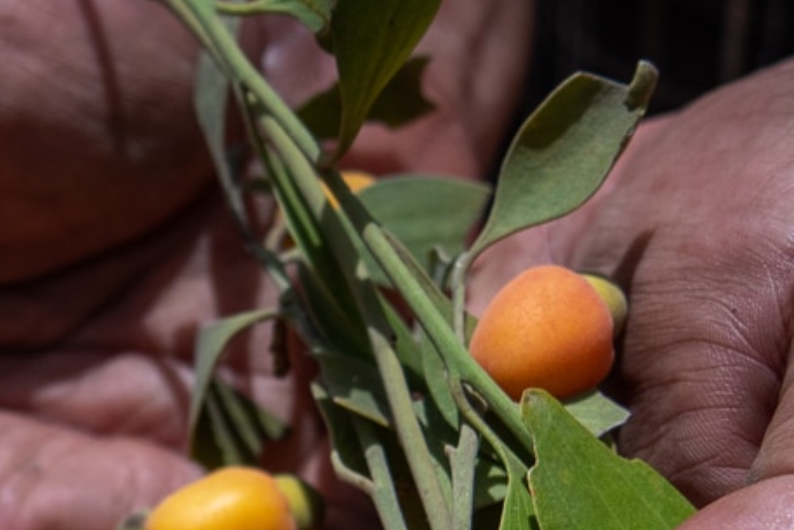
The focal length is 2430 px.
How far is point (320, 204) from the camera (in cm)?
26.7
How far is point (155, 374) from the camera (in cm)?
32.4
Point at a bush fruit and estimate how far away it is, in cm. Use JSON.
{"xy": [546, 334], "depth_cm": 24.7}
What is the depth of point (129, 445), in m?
0.314
